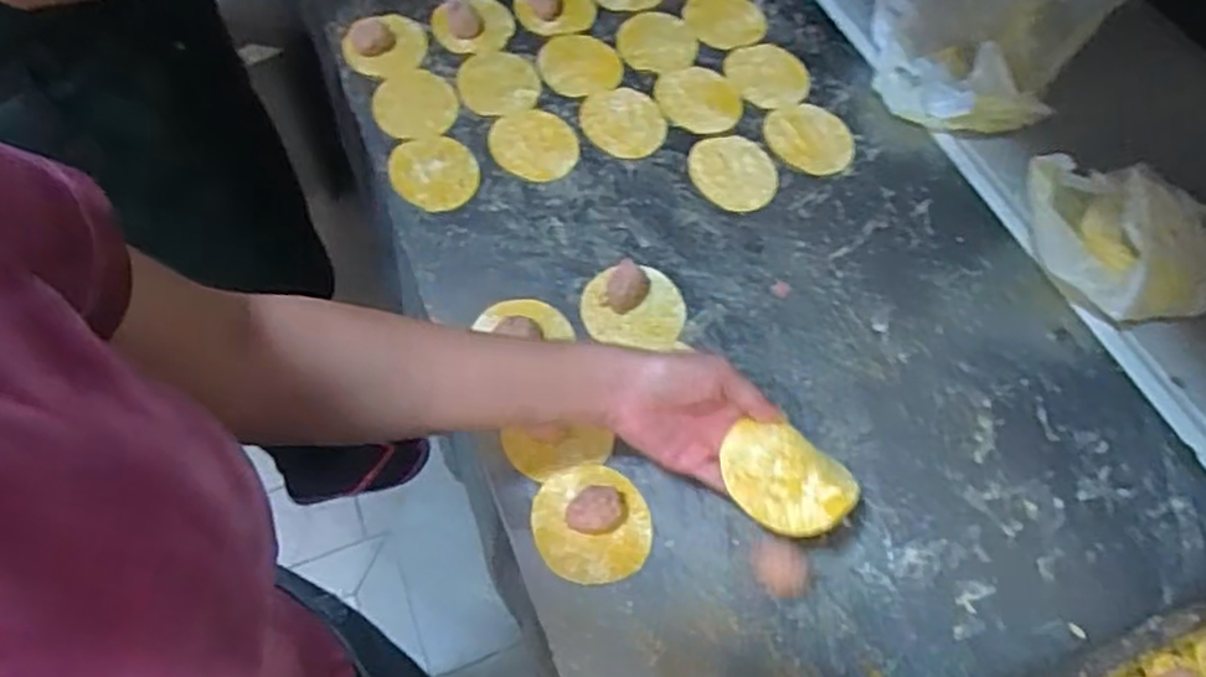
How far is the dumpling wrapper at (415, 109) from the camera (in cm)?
76.7
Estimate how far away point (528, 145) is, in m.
0.744
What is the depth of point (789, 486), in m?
0.500
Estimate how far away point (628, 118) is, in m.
0.759
